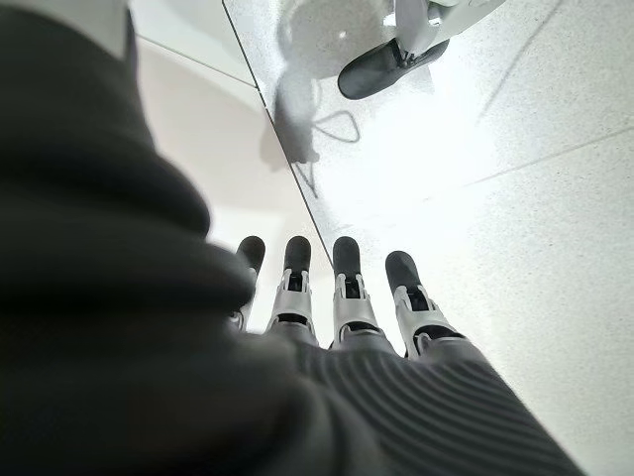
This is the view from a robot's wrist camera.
(1) Which is at less depth: the spot at x=526, y=147 or the spot at x=543, y=410? Answer in a sentence.
Solution: Of the spot at x=543, y=410 and the spot at x=526, y=147, the one nearer the lens is the spot at x=526, y=147.
(2) What distance separates the spot at x=586, y=381 from the camera? Answer in a sentence.
Solution: As far as I can tell, the spot at x=586, y=381 is 573 millimetres from the camera.
(3) What is the depth value of the pale speckled floor at x=516, y=198? Answer in a sentence.
Solution: The photo places the pale speckled floor at x=516, y=198 at a depth of 525 millimetres.
(4) What's the depth to the spot at x=398, y=79? Answer in a sentence.
Solution: The spot at x=398, y=79 is at a depth of 518 millimetres.
(5) what depth is the spot at x=416, y=176 at
Answer in a sentence.
Solution: Looking through the camera, the spot at x=416, y=176 is about 551 millimetres away.
